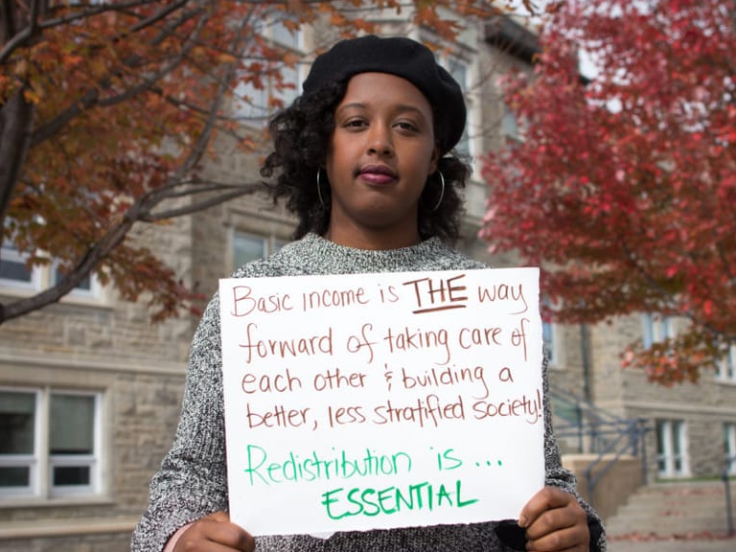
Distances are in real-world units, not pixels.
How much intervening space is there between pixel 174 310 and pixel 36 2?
120 inches

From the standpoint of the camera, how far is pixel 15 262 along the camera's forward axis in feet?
37.7

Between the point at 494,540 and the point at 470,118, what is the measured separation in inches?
438

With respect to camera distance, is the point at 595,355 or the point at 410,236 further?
the point at 595,355

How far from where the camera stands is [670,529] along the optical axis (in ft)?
45.2

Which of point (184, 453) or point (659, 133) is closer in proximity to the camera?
point (184, 453)

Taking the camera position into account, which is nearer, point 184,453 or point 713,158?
point 184,453

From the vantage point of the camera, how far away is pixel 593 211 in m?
7.93

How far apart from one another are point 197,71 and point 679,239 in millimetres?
4300

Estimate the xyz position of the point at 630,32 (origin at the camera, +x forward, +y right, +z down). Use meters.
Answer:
(8.52, 2.46, -2.29)

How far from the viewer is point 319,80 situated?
6.35 ft

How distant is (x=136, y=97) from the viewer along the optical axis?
6730mm

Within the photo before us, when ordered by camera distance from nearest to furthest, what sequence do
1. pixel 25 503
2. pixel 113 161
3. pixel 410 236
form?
1. pixel 410 236
2. pixel 113 161
3. pixel 25 503

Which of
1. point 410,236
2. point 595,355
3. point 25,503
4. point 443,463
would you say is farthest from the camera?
point 595,355

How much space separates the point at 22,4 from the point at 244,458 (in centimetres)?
499

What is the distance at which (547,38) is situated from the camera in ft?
30.4

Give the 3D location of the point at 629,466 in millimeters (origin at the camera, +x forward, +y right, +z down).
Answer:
(15811, 4583, 3340)

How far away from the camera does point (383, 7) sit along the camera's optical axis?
5.32 metres

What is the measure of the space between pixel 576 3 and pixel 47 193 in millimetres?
5486

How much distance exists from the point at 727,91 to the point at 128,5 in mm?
6321

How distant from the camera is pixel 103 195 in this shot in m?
7.24

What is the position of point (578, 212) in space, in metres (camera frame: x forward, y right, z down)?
(8.62, 2.00, -0.61)

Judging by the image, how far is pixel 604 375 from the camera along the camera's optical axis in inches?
788
